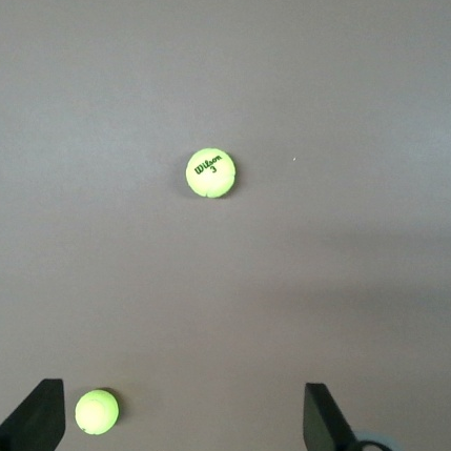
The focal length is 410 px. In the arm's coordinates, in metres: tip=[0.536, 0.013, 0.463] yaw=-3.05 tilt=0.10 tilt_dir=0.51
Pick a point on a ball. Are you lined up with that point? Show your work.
Ball: at (210, 168)
Spot straight below the gripper: (230, 253)
Error right in the picture ≈ -0.023 m
Error up in the picture ≈ 0.124 m
Picture right, in the arm's axes = (cos(yaw), sin(yaw)) = (cos(-3.05), sin(-3.05)) = (-0.996, -0.091)
Picture up, in the arm's axes = (-sin(yaw), cos(yaw)) = (0.091, -0.996)
Move = error right × picture right + error up × picture up = -0.023 × (-0.996, -0.091) + 0.124 × (0.091, -0.996) = (0.034, -0.121) m
Target = tip + move = (0.536, 0.013) + (0.034, -0.121) = (0.570, -0.108) m
Distance to move = √(0.034² + (-0.121)²) = 0.126 m
Lined up (within 0.02 m)? 0.126 ≥ 0.02, so no
